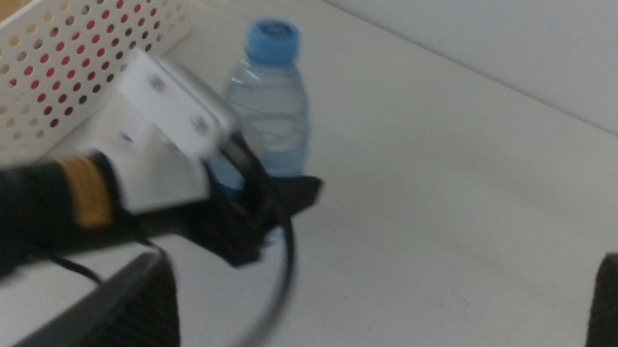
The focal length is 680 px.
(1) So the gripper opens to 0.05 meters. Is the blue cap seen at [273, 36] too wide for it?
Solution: No.
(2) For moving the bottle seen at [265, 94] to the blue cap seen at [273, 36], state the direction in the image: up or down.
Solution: Up.
